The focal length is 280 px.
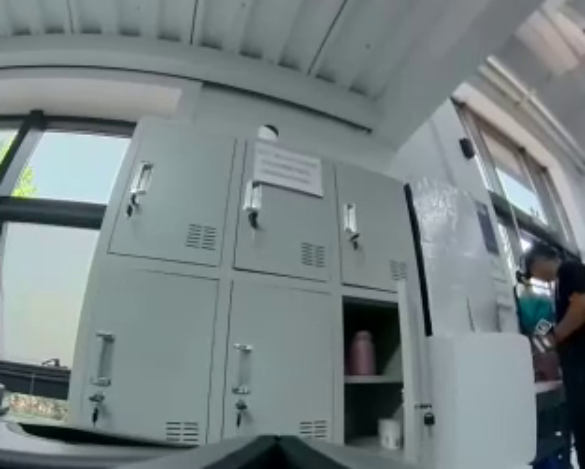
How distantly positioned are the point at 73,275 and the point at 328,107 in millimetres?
1727

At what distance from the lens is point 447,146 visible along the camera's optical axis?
2.306 m

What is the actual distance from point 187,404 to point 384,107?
1.988 metres

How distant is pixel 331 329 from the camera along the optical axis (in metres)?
0.673

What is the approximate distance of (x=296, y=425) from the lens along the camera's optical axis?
1.752 ft

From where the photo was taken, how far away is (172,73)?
1.501 meters

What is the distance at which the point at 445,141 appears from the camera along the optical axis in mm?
2334

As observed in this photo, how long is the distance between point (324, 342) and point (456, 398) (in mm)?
443

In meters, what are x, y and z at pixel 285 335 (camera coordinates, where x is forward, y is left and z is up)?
(0.625, 0.017, -0.233)

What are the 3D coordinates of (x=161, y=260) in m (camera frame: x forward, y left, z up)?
(0.606, 0.297, -0.052)

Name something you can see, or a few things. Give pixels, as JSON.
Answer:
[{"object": "open grey metal locker", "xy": [382, 309]}]

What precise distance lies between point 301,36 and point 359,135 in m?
0.701

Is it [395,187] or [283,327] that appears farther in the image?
[395,187]

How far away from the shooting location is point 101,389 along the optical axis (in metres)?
0.434

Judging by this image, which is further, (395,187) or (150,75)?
(150,75)

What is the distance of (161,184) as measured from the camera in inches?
27.40

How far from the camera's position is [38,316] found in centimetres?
102.3
